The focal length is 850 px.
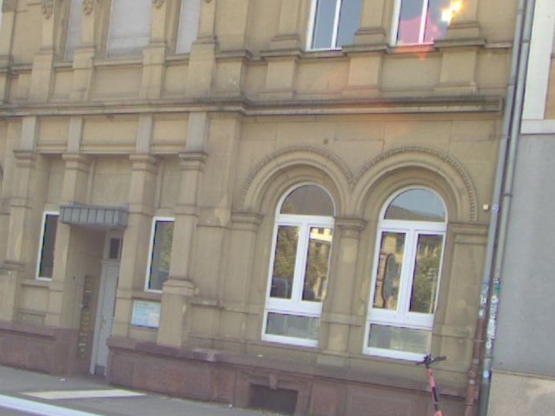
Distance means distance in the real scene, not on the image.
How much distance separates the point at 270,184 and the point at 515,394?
507cm

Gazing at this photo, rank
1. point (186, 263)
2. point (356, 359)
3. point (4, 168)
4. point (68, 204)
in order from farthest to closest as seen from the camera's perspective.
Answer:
1. point (4, 168)
2. point (68, 204)
3. point (186, 263)
4. point (356, 359)

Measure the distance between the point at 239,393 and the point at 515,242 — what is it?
15.6 feet

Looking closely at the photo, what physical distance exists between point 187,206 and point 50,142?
11.2ft

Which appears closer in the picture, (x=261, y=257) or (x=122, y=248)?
(x=261, y=257)

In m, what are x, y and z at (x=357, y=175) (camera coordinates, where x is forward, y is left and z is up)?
(13.68, -1.20, 0.45)

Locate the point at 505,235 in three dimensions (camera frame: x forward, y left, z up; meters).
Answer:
(12.68, -3.18, -0.41)

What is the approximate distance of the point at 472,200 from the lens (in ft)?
42.4

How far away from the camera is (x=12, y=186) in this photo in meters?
16.3

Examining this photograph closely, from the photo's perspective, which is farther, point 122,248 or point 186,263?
point 122,248

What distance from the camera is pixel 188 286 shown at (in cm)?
1411

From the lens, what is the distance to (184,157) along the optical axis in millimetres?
14500

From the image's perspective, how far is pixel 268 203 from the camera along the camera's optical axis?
14.5m

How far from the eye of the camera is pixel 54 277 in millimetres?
15409

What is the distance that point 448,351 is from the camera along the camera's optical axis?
41.9ft

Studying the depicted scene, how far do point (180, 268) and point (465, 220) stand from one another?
4.55 metres

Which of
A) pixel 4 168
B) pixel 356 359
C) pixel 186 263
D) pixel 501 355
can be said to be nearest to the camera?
pixel 501 355

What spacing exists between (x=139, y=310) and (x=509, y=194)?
6227 millimetres

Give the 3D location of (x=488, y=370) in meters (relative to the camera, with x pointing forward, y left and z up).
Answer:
(12.33, -2.94, -2.23)

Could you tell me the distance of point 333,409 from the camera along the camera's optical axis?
13099 mm

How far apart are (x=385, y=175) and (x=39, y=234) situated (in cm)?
675

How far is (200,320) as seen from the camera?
14.1 metres
